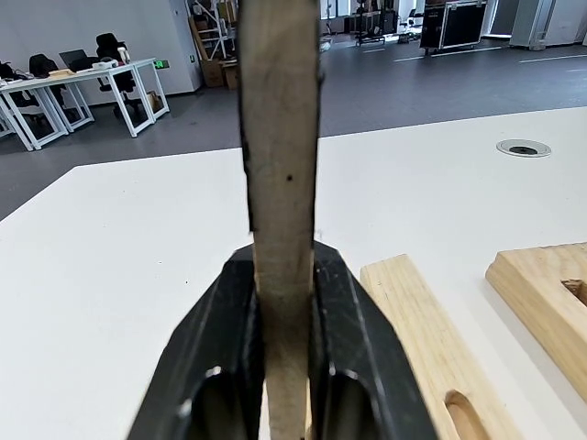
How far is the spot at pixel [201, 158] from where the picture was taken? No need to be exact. around 47 cm
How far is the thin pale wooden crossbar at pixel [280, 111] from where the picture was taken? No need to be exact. around 5 cm
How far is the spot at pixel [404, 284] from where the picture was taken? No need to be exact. around 18 cm
